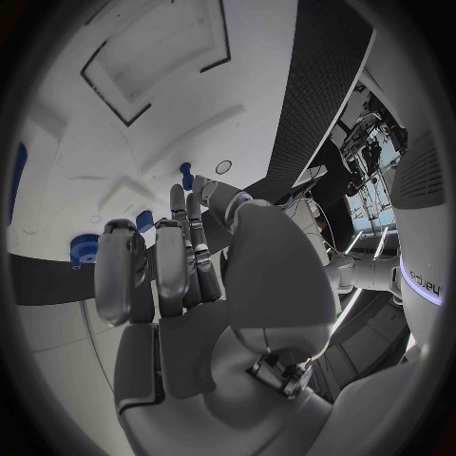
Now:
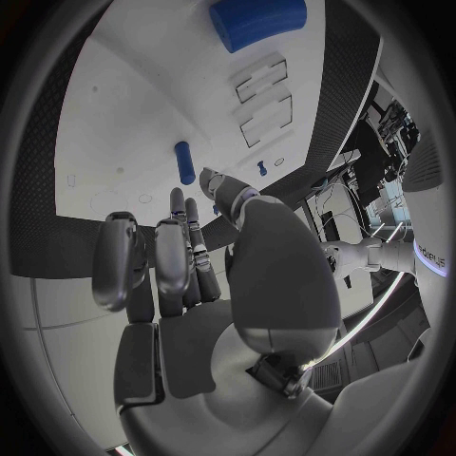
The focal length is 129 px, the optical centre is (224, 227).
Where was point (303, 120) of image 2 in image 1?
[264, 88]
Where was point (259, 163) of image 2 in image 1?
[184, 169]
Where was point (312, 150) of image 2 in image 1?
[277, 156]
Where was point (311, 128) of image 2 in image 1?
[277, 112]
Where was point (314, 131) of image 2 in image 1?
[283, 123]
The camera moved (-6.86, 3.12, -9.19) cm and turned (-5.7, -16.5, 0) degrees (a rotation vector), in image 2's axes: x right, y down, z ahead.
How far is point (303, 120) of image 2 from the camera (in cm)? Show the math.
In image 1: (264, 88)
Lens distortion: too large to triangulate
Depth by eye ≈ 15.2 cm
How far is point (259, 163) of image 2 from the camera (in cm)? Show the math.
In image 1: (184, 169)
Lens distortion: too large to triangulate
Depth by eye ≈ 21.6 cm
